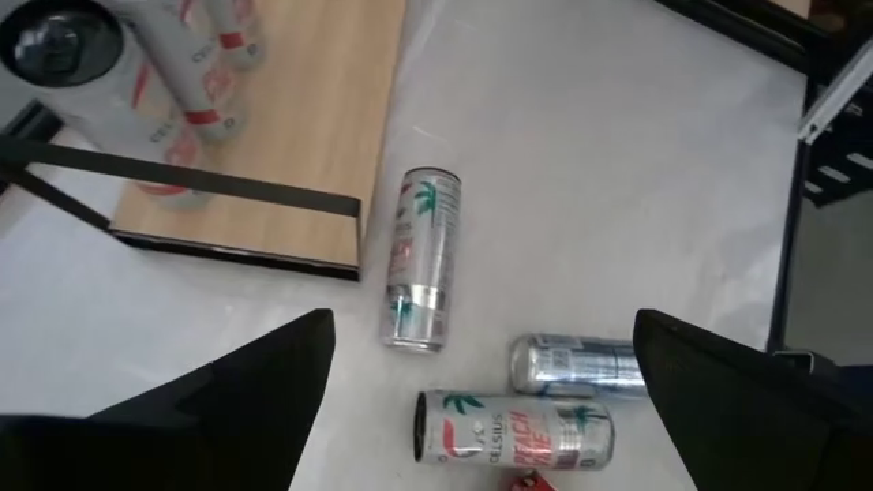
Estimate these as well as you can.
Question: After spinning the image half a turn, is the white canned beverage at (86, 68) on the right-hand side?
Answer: yes

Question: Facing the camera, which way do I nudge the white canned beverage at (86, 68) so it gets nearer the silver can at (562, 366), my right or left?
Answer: left

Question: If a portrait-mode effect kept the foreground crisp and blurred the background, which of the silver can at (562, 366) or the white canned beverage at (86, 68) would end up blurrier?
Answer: the silver can

